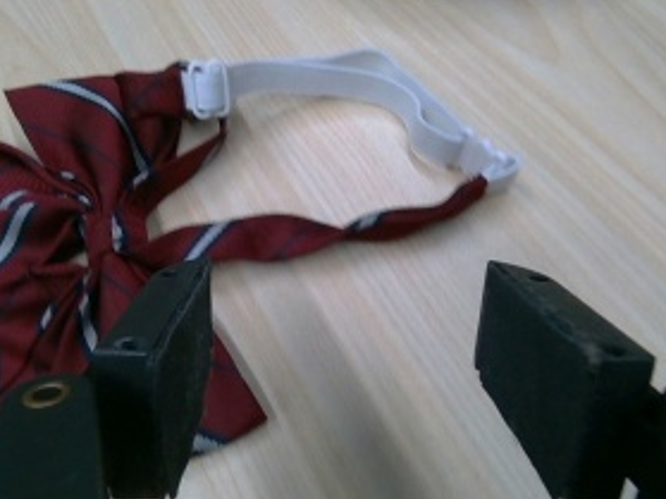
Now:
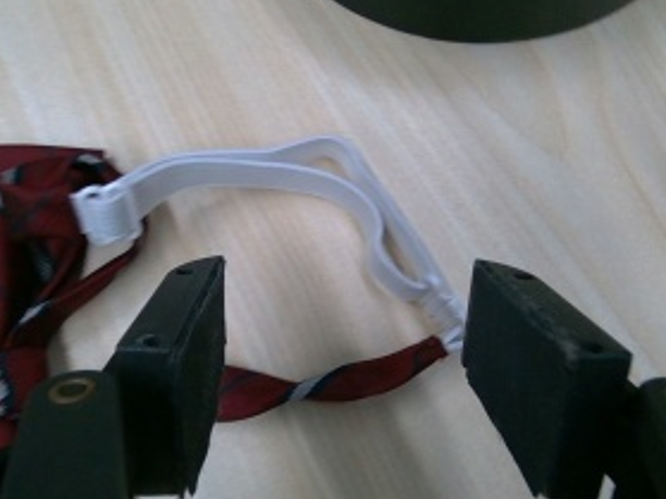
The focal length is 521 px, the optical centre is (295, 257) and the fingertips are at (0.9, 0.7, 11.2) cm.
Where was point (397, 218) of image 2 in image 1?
[431, 100]
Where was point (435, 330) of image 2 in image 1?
[475, 172]
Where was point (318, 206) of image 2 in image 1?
[364, 108]
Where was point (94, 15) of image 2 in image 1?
out of view
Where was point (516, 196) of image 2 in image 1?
[525, 91]
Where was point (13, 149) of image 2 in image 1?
[118, 75]
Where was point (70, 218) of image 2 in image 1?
[178, 91]
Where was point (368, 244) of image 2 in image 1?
[410, 125]
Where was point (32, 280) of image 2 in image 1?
[139, 156]
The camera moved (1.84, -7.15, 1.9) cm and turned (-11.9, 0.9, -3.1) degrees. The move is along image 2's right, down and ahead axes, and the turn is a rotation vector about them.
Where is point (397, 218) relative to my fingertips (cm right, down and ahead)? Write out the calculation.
Match in image 1: (431, 100)
Lens distortion: small
With the camera's turn undone = (431, 100) rotated by (11.9, -0.9, 3.1) degrees = (446, -18)
Disparity in y = -18 − 218 = -236 px
Pixels from centre = -18 − 257 = -275 px
Depth = (focal length × move down − pixels from centre × move ahead) / disparity = (521 × (-7.15) − (-275) × 1.9) / (-236) = (-3725.15 − (-522.5)) / (-236) = -3202.65 / (-236) = 13.6 cm
Right of the camera = (x − centre x) × depth / focal length = (397 − 295) × 13.6 / 521 = 2.7 cm
Down from the camera = (y − centre y) × depth / focal length = (218 − 257) × 13.6 / 521 = -1.0 cm
Offset = (right, down, depth) − fingertips = (2.7, -1.0, 13.6) − (0.9, 0.7, 11.2) = (1.8, -1.7, 2.4) cm
Is that point where the fingertips would close? no
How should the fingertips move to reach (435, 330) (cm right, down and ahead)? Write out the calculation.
Match in image 1: (475, 172)
Lens distortion: small
With the camera's turn undone = (475, 172) rotated by (11.9, -0.9, 3.1) degrees = (483, 67)
Disparity in y = 67 − 330 = -263 px
Pixels from centre = 67 − 257 = -190 px
Depth = (focal length × move down − pixels from centre × move ahead) / disparity = (521 × (-7.15) − (-190) × 1.9) / (-263) = (-3725.15 − (-361)) / (-263) = -3364.15 / (-263) = 12.8 cm
Right of the camera = (x − centre x) × depth / focal length = (435 − 295) × 12.8 / 521 = 3.4 cm
Down from the camera = (y − centre y) × depth / focal length = (330 − 257) × 12.8 / 521 = 1.8 cm
Offset = (right, down, depth) − fingertips = (3.4, 1.8, 12.8) − (0.9, 0.7, 11.2) = (2.5, 1.1, 1.6) cm
Is that point where the fingertips would close? maybe
